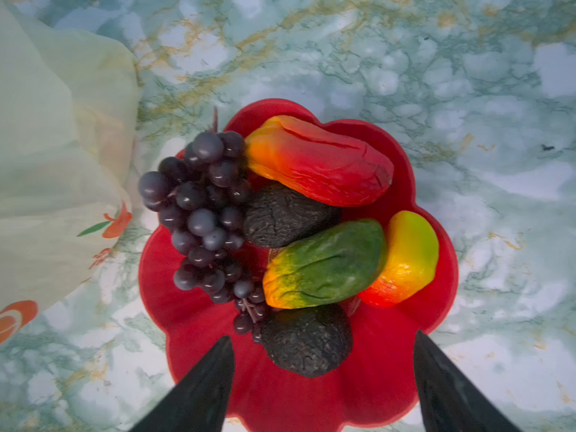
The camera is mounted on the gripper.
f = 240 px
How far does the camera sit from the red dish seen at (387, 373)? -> 18.0 cm
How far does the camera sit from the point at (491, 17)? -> 17.9 cm
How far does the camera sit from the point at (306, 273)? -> 16.8 cm
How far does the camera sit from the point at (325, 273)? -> 15.5 cm
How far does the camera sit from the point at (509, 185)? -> 17.8 cm
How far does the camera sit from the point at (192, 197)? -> 17.3 cm
